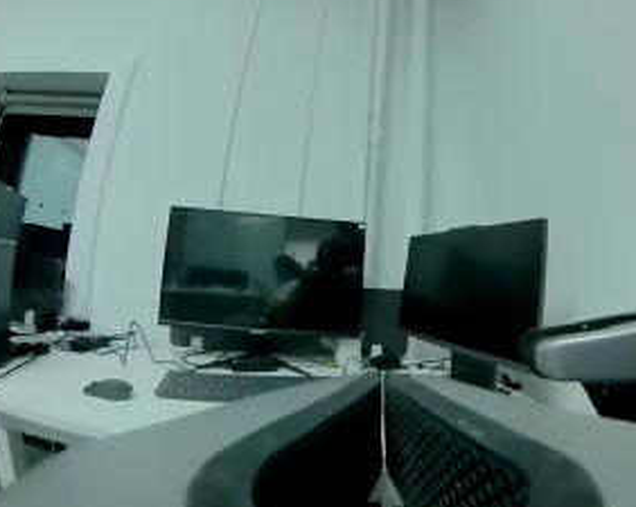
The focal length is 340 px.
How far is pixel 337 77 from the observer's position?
4.404ft

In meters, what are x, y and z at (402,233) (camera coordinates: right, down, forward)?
(0.332, -0.078, 1.310)

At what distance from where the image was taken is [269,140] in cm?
129.9

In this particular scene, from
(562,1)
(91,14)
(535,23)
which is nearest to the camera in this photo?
(562,1)

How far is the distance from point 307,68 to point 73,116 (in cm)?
114.2

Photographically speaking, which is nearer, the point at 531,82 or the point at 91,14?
the point at 531,82

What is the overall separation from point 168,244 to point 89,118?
95.1cm

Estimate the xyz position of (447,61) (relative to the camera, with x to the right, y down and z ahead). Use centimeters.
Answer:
(61.5, -93.4, 141.2)

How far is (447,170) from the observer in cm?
136.4

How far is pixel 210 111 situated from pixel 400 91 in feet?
2.65

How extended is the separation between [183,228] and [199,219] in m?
0.06

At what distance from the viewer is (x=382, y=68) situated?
1.29 metres

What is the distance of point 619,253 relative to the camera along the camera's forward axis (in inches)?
25.68

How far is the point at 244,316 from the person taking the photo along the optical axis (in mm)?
1031

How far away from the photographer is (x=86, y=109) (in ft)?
4.60

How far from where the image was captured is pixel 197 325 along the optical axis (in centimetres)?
102.5

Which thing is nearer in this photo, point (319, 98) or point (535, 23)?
point (535, 23)

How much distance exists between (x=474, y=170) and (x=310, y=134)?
2.362 feet

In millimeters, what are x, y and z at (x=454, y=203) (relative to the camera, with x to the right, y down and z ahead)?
(579, -207, 1358)

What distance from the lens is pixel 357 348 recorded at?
41.45 inches

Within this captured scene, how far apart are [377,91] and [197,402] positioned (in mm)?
1241

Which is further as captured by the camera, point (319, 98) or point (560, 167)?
point (319, 98)

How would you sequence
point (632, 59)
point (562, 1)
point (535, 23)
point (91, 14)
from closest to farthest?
point (632, 59) → point (562, 1) → point (535, 23) → point (91, 14)
